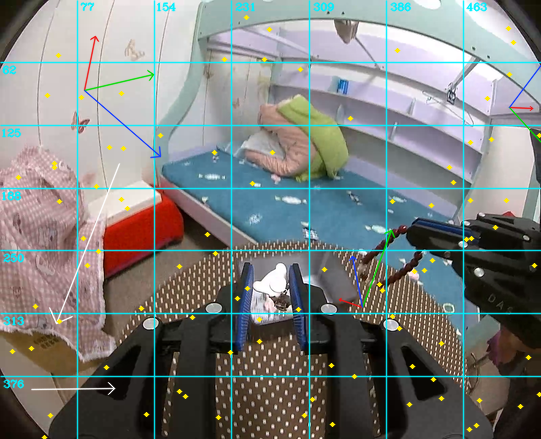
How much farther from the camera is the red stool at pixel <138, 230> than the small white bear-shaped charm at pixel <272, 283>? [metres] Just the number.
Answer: 0.867
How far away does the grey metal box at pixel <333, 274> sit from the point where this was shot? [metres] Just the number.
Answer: 0.295
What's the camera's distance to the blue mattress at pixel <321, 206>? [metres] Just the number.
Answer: 1.114
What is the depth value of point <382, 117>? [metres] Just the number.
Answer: 1.277
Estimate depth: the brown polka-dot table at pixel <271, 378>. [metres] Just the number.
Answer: 0.195
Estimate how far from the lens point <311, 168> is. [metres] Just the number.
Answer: 1.332
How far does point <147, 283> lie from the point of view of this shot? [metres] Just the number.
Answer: 1.005
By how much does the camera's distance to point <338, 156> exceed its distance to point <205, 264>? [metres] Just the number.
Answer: 0.990
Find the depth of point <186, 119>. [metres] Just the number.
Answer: 1.272
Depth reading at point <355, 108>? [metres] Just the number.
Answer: 1.376
